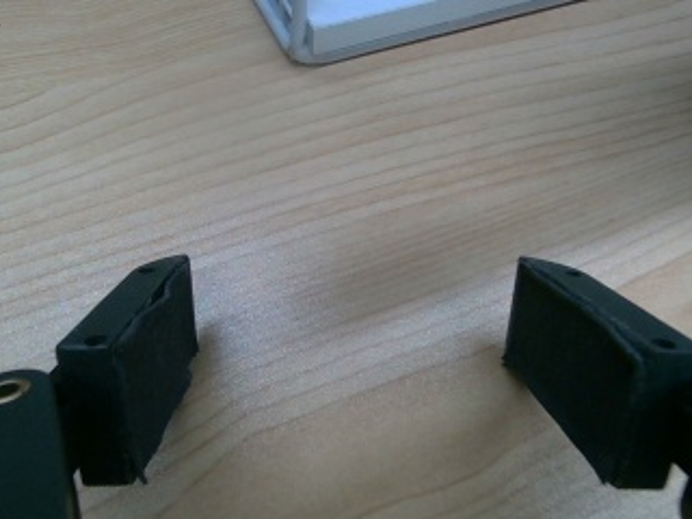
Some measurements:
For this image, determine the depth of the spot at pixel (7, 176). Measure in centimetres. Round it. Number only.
12

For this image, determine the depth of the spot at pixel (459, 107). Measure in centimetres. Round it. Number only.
15

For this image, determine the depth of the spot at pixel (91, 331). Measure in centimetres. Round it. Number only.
6

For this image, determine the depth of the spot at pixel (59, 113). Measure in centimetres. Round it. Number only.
14

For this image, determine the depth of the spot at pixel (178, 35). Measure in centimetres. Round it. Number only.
16

